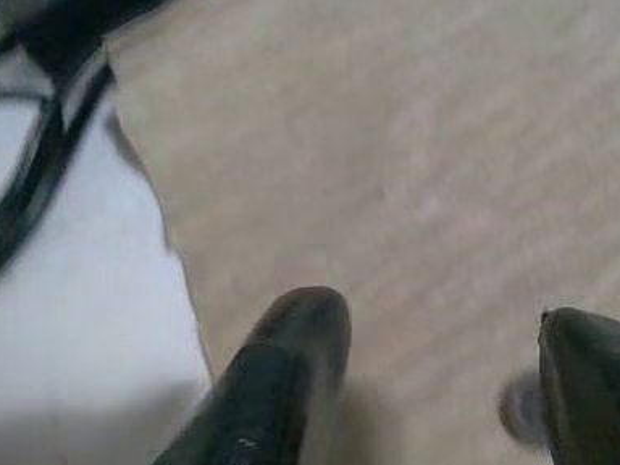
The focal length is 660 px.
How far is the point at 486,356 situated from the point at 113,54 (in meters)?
0.238

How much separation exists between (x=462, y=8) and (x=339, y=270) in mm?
123

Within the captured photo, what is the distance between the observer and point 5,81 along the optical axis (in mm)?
342

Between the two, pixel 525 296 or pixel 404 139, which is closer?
pixel 525 296

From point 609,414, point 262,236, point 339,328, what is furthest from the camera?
point 262,236

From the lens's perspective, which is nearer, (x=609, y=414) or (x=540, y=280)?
(x=609, y=414)

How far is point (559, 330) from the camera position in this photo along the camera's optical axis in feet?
0.289

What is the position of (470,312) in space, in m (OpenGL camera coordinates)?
(0.044, -0.022, -0.173)

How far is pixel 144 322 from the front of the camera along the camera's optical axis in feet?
0.734

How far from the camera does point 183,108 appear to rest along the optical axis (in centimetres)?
27.6

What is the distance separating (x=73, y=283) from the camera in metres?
0.251

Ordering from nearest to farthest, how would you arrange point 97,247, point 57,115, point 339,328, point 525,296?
point 339,328
point 525,296
point 97,247
point 57,115

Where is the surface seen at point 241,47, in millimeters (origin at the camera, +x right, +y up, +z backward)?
(-28, 79, -290)

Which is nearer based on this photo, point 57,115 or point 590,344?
point 590,344

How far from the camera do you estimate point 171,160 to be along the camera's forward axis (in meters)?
0.261

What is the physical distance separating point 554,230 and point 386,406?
0.223ft

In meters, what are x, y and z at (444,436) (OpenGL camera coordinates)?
(0.033, -0.050, -0.155)

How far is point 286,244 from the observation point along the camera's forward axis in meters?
0.214

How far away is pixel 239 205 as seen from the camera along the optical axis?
0.764 ft

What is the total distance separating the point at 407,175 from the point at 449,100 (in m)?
0.035

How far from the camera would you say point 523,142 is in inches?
7.97

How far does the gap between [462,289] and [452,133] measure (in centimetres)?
6.2

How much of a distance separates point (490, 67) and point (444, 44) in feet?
0.078
